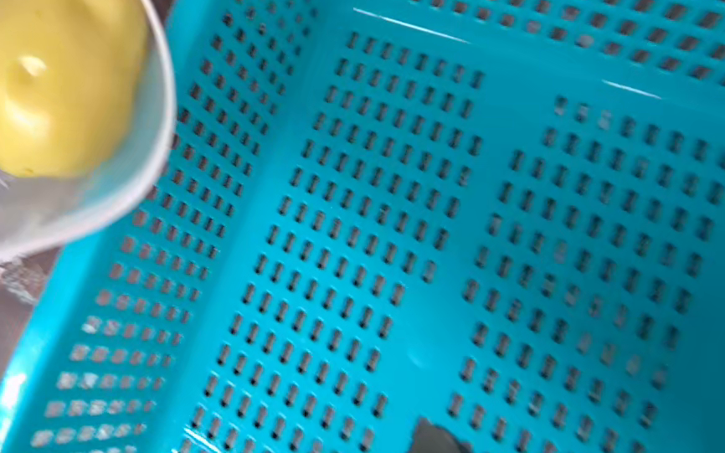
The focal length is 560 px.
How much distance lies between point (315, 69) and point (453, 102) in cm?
6.9

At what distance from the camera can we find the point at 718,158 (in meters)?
0.30

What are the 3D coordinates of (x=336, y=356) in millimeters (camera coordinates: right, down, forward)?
(-15, 56, 286)

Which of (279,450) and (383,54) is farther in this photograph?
(383,54)

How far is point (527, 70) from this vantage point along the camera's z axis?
0.31 m

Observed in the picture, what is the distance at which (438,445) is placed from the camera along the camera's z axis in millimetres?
99

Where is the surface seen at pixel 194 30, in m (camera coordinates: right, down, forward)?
(-0.062, -0.069, 0.202)

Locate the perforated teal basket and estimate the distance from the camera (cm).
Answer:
[521,144], 30.0 cm

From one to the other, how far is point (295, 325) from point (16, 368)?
139 mm

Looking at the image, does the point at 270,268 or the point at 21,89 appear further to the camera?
the point at 270,268

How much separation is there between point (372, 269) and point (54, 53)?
179 mm

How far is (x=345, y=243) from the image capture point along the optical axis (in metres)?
0.29

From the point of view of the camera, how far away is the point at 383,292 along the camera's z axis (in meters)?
0.29

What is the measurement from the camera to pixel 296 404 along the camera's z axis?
0.28 metres

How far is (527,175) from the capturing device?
29.8cm

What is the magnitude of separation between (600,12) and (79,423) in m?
0.27

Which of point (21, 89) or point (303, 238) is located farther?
point (303, 238)

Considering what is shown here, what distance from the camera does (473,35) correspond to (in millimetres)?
304
